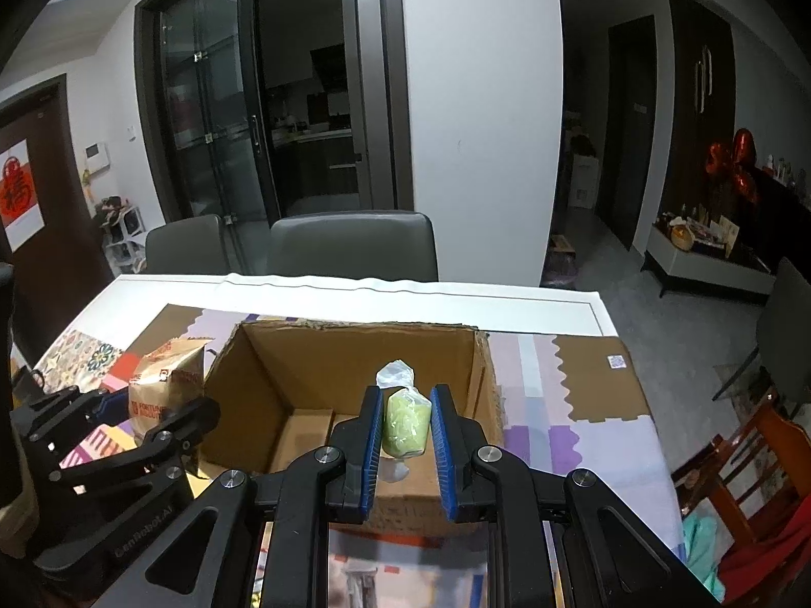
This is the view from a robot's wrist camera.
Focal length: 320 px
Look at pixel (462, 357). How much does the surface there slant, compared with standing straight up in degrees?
1

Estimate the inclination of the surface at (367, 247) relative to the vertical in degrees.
27

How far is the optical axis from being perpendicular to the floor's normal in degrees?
37

